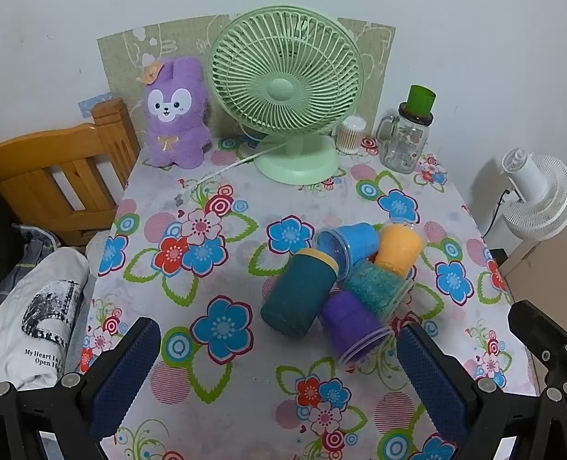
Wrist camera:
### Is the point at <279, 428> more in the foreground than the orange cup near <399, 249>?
yes

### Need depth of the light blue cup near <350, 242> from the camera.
Roughly 377 mm from the viewpoint.

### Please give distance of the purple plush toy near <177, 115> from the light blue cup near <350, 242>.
383 mm

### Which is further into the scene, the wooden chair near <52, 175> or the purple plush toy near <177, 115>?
The wooden chair is further away.

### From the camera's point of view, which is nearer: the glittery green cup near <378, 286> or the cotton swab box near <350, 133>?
The glittery green cup is nearer the lens.

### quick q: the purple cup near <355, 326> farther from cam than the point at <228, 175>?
no

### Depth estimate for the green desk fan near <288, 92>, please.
Maybe 342 mm.

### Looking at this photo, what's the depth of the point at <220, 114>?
Maybe 585 mm.

